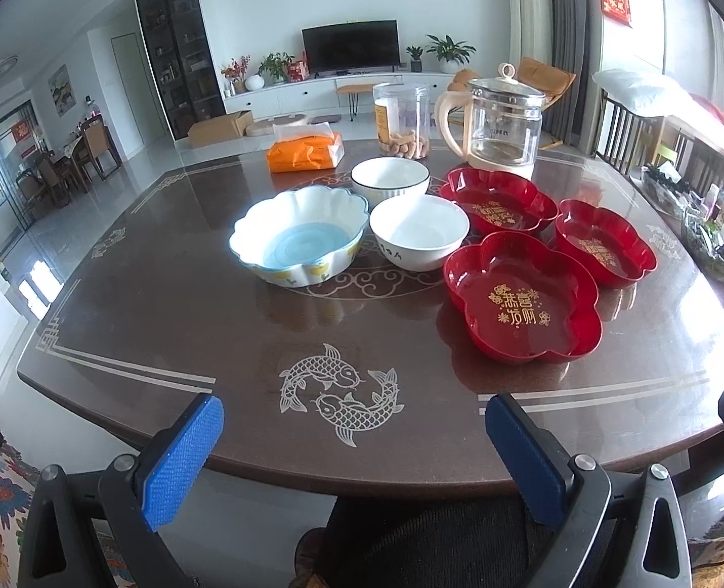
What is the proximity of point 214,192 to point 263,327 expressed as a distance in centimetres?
41.3

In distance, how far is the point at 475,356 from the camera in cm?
27.9

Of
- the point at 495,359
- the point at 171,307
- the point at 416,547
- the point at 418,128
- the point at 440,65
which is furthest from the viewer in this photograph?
the point at 440,65

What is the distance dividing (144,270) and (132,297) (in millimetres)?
62

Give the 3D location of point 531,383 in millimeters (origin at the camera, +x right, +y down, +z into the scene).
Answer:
(159, 82, 251)

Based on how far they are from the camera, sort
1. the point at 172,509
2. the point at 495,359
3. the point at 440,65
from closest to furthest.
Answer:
the point at 172,509
the point at 495,359
the point at 440,65

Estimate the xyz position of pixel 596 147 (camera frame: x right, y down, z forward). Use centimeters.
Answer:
(187.1, -118.3, 175.2)

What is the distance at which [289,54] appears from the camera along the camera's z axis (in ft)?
7.430

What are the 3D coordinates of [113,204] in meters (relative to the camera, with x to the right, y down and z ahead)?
(-2.350, -0.891, 2.176)

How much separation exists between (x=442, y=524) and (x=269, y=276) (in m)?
0.294

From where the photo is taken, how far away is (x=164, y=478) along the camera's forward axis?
0.060 metres

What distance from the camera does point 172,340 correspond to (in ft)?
1.056

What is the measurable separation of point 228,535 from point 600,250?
1103 mm

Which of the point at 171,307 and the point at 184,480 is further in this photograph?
the point at 171,307

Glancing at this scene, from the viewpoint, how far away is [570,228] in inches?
15.30

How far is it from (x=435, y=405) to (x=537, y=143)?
20.58 inches

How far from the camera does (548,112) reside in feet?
6.564

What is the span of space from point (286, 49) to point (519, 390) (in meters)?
3.237

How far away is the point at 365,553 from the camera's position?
0.625 ft

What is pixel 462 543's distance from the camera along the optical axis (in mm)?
178

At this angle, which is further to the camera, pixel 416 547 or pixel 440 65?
pixel 440 65

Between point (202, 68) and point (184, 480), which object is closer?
point (184, 480)

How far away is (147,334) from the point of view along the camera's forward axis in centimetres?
33.0
